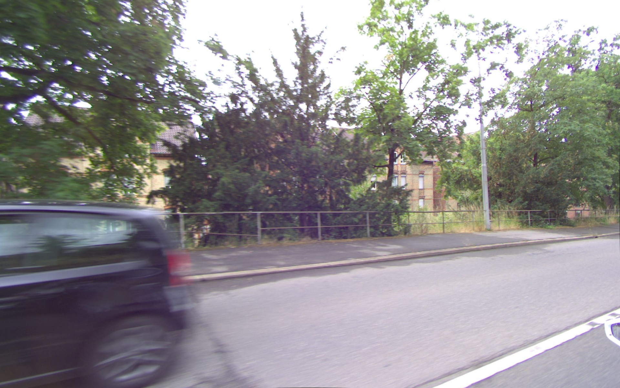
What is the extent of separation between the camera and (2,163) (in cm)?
634

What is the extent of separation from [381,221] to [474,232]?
4.25 meters

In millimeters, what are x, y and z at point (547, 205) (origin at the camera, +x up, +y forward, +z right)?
(-515, 17947, 13288)

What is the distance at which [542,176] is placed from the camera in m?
17.4

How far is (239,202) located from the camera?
10.3 metres

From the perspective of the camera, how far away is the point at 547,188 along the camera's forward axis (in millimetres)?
17225

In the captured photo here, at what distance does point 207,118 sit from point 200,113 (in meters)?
0.29

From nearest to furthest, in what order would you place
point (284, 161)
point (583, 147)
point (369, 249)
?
point (369, 249)
point (284, 161)
point (583, 147)

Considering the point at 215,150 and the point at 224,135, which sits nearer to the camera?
the point at 215,150

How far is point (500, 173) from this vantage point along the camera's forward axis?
58.9ft

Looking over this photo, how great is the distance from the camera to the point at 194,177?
9.63m

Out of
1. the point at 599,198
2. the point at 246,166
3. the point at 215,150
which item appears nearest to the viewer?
the point at 215,150

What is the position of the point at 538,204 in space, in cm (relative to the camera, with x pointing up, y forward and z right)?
(-42, 1701, 1209)

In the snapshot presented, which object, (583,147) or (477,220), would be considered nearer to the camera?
(477,220)

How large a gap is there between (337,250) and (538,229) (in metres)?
11.5

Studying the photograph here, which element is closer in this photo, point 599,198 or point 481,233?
point 481,233

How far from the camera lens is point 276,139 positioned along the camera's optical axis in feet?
39.8

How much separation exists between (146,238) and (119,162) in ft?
41.3

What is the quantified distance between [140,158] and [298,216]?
696 cm

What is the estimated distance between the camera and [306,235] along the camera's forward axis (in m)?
10.0

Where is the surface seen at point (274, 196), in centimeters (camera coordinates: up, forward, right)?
(-1, 1018, -120)

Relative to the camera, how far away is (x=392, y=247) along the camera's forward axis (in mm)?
9019

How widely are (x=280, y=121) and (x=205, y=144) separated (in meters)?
2.58
